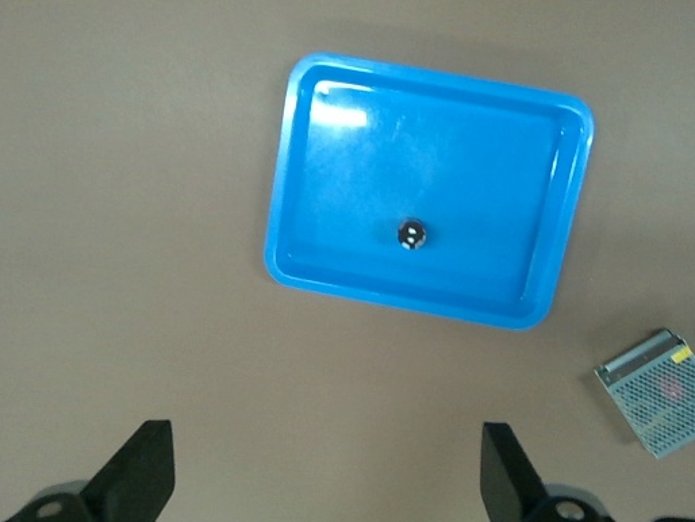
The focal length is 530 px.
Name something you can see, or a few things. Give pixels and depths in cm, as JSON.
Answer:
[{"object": "blue tray", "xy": [329, 194], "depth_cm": 62.1}]

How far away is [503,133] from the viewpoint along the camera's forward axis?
0.588 meters

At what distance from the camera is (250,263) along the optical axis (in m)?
0.648

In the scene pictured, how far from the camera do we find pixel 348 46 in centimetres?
58.6

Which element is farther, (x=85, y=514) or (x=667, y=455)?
(x=667, y=455)

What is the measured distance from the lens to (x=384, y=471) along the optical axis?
2.259 ft

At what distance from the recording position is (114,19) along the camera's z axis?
604mm

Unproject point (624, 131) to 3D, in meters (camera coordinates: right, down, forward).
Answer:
(0.311, -0.145, 0.576)

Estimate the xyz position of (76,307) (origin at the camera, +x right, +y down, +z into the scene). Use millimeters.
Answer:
(-349, 60, 682)

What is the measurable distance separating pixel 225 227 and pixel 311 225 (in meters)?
0.107

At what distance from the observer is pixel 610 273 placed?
609 millimetres

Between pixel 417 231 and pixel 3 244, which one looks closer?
pixel 417 231

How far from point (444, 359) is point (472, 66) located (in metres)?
0.347

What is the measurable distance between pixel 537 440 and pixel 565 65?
0.453 m

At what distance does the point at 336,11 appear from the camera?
580 mm

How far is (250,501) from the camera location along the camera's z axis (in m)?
0.716

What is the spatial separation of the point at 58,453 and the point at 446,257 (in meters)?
0.591

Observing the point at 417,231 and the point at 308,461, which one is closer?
the point at 417,231
